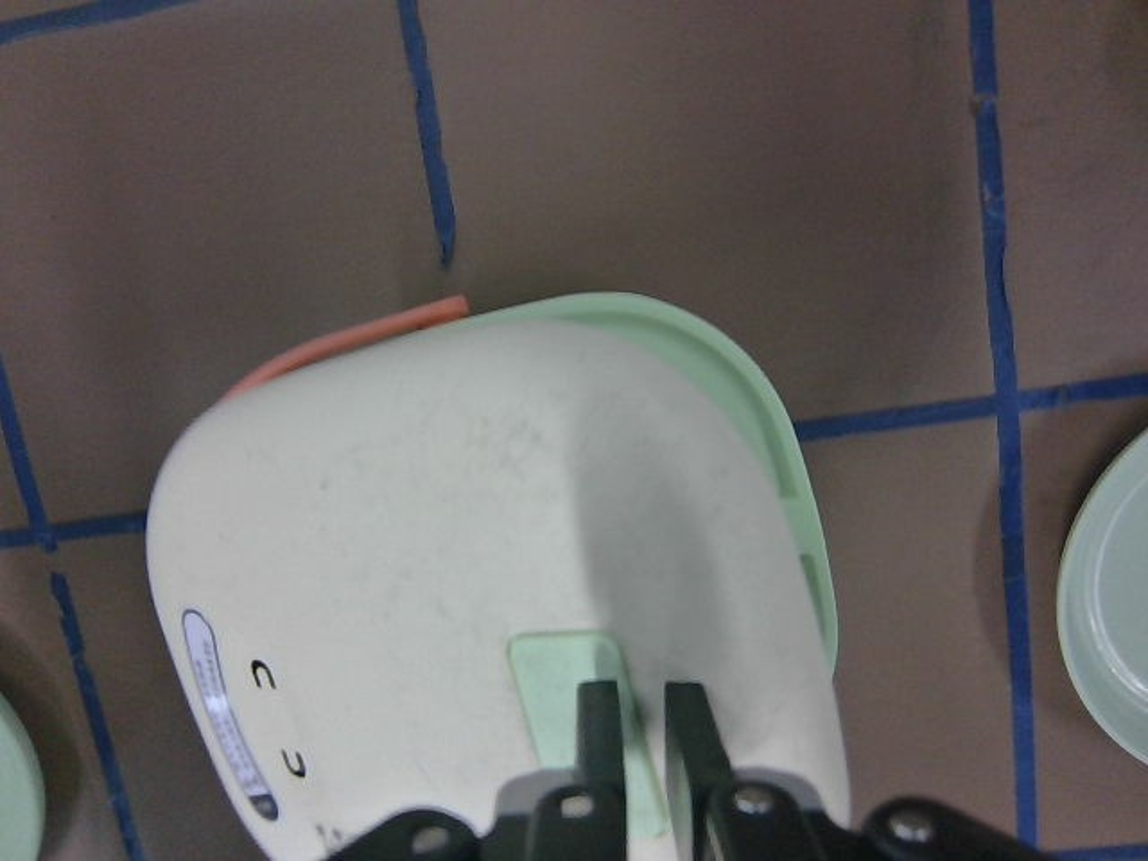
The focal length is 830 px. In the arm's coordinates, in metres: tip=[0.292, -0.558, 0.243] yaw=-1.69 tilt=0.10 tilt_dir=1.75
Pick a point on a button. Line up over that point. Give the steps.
Button: at (555, 682)
Where the gripper would land: (643, 695)
Error right in the picture: about -0.020 m
Error up in the picture: about -0.001 m
Picture right, in the arm's axes = (cos(yaw), sin(yaw)) = (cos(-1.69), sin(-1.69)) = (-0.119, -0.993)
Picture up, in the arm's axes = (-sin(yaw), cos(yaw)) = (0.993, -0.119)
Move = error right * picture right + error up * picture up = -0.020 * (-0.119, -0.993) + (-0.001) * (0.993, -0.119) = (0.001, 0.020) m
Target = tip + move = (0.292, -0.558) + (0.001, 0.020) = (0.293, -0.538) m
Length of the move = sqrt(0.001^2 + 0.020^2) = 0.02002 m
Lined up before the move (within 0.02 m)? 0.02002 >= 0.02, so no
